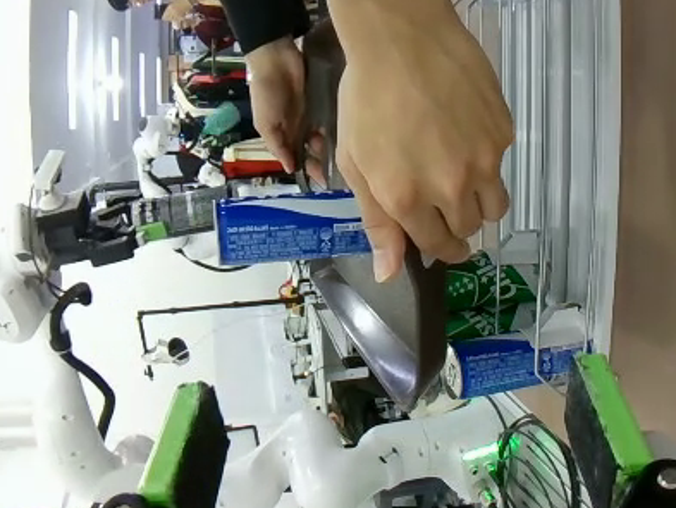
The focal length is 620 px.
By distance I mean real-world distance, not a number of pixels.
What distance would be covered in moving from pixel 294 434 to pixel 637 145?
802 mm

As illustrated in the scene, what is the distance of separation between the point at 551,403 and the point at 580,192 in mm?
241

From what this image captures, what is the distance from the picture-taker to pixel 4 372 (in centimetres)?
384.7

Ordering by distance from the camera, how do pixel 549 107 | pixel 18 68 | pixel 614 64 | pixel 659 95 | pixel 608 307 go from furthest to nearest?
pixel 18 68
pixel 549 107
pixel 608 307
pixel 614 64
pixel 659 95

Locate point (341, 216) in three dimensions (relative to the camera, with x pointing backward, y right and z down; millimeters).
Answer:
(-500, 2, -30)

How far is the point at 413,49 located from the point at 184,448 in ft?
0.820

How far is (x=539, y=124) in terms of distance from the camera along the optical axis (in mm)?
595

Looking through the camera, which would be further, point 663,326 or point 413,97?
point 663,326

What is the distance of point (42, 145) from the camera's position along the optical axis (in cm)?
378.0

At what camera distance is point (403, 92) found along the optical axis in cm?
32.0

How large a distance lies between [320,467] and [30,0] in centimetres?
353.5

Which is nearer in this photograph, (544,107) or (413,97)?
(413,97)

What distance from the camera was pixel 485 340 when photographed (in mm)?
534

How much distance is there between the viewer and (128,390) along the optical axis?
386.5cm

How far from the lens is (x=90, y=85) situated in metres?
4.582

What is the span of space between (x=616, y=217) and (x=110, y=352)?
150.69 inches

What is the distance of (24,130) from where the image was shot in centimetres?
352.2

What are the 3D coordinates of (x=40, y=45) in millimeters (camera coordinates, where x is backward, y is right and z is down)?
(-3582, -1955, -1291)

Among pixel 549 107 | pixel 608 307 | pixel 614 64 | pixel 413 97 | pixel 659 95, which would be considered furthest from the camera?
pixel 549 107

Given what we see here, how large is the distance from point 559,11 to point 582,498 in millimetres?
690

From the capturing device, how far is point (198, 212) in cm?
78.3

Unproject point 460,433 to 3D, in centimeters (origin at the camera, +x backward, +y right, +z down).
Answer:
(-108.8, 21.4, 32.6)

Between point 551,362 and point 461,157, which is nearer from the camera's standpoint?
point 461,157
